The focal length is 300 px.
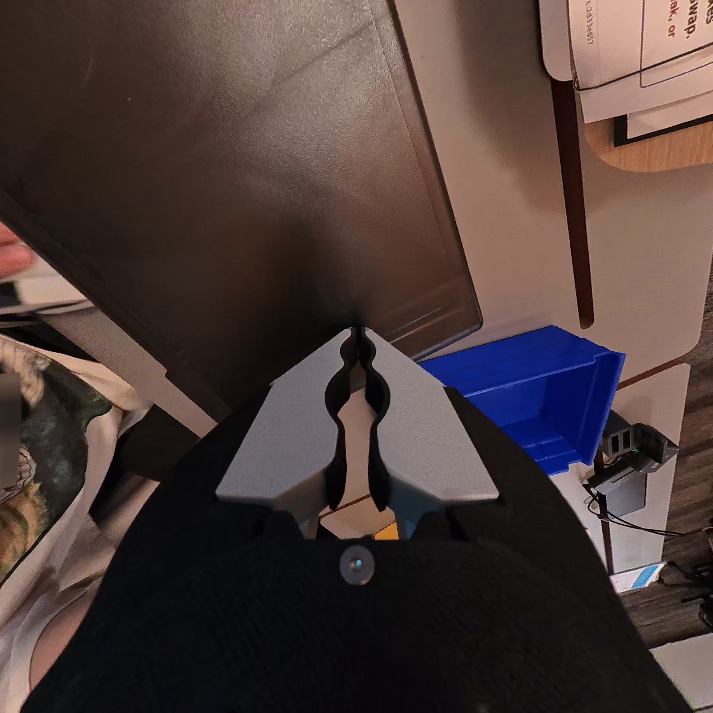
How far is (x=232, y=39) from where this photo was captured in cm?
9.4

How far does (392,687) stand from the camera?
1.50 inches

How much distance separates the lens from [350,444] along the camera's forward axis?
51.7 cm

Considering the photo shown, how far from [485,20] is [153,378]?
0.514 meters

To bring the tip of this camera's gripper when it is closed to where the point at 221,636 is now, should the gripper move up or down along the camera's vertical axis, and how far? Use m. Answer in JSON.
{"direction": "down", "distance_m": 0.054}

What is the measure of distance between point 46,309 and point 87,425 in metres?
0.293

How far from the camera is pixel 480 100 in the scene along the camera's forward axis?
11.12 inches

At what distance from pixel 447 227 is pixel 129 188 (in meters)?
0.127

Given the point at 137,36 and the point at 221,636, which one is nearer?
the point at 221,636

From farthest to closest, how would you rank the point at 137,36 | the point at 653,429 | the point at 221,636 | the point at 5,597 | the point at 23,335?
the point at 653,429
the point at 23,335
the point at 5,597
the point at 137,36
the point at 221,636

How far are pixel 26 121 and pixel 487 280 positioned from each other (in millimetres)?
397

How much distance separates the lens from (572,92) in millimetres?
287

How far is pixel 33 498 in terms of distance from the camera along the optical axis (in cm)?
36.1

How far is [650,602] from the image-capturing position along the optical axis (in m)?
3.274

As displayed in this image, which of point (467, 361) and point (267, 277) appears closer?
point (267, 277)

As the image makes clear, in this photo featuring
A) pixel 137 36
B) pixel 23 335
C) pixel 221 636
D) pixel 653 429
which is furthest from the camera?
pixel 653 429

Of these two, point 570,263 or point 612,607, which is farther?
point 570,263

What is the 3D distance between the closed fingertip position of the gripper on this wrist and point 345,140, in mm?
78

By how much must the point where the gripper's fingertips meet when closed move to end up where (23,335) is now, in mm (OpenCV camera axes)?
(-417, -11, 222)

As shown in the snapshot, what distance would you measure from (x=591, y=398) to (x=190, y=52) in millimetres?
509

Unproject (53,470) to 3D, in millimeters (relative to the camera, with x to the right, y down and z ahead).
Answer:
(-384, 145, 379)

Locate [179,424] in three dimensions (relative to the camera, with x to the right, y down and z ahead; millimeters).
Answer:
(-285, 110, 481)

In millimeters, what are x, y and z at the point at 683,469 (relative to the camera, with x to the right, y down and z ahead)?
(2312, 799, 2113)

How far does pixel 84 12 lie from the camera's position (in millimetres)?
87

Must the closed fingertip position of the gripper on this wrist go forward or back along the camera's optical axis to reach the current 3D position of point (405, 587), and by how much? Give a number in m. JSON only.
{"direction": "back", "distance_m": 0.106}

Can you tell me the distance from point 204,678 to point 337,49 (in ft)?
0.509

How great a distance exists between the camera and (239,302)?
140 mm
